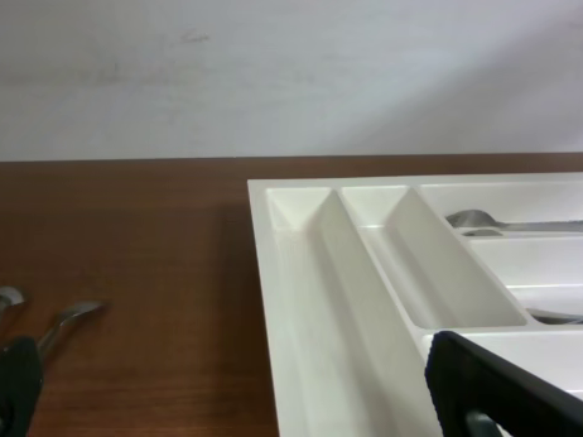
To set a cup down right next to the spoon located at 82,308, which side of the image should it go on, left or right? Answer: left
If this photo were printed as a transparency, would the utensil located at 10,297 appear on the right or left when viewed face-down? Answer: right
